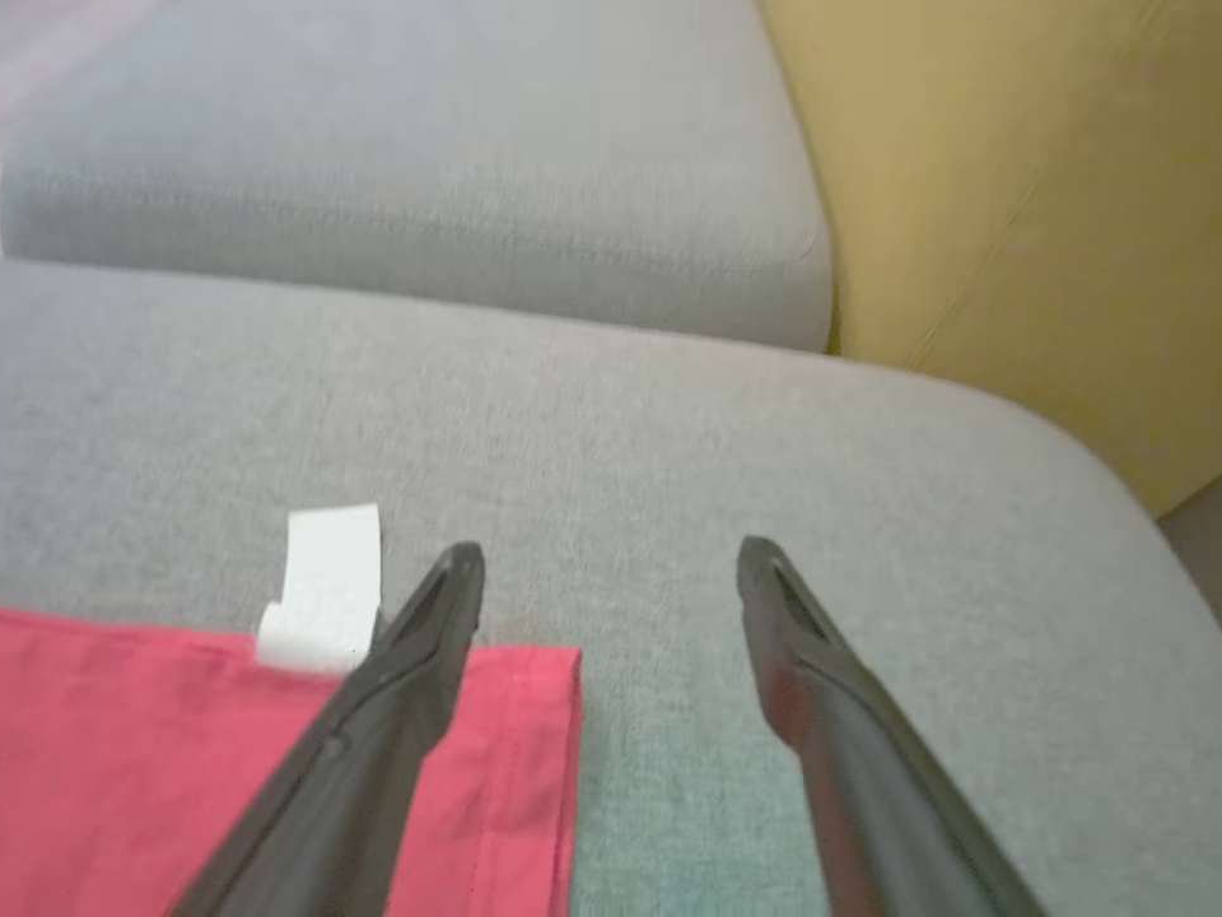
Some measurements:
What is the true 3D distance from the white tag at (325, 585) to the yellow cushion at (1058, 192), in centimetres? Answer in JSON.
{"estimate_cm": 37.4}
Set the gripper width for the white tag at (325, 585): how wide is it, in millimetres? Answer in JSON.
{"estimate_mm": 28}
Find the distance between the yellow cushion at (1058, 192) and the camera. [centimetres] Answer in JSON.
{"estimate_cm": 30.2}
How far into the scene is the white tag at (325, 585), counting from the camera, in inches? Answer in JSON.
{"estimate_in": 6.8}
